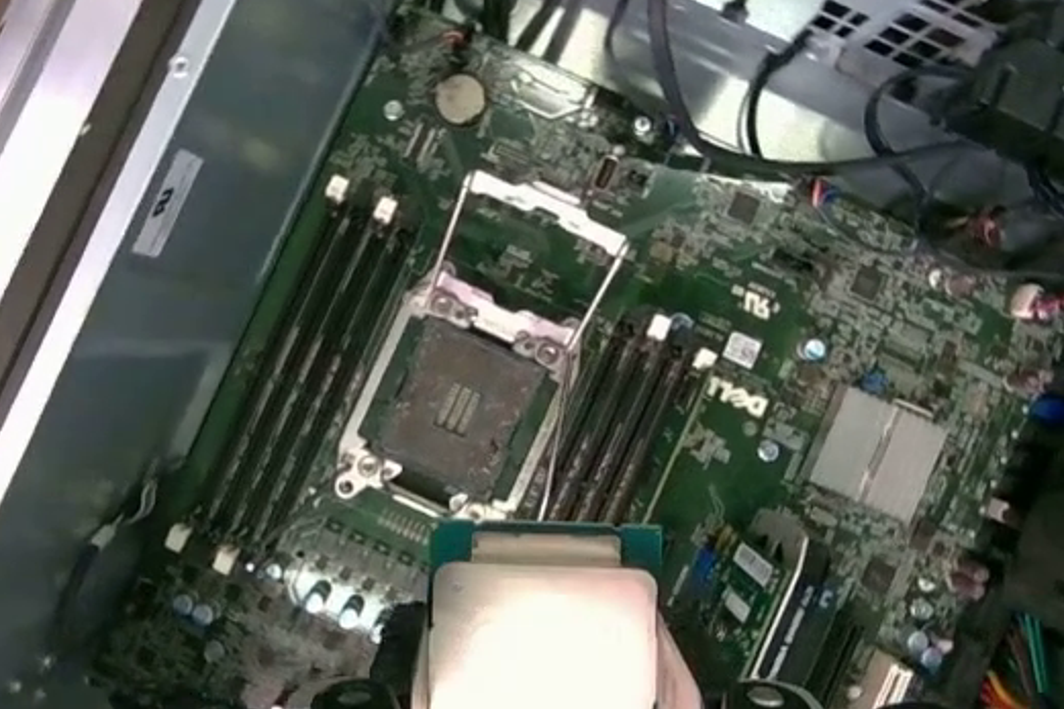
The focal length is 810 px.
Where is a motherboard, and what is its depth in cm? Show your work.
Pixel: (525, 319)
Endpoints: (243, 338), (948, 651)
Apparent size = sqrt((948 - 243)^2 + (651 - 338)^2) = 771 px
True size ≈ 30.5 cm
Distance from the camera = focal length * true size / apparent size = 810 * 30.5 / 771 = 32.0 cm
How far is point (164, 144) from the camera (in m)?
0.178
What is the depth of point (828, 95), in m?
0.345
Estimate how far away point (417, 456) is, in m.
0.321
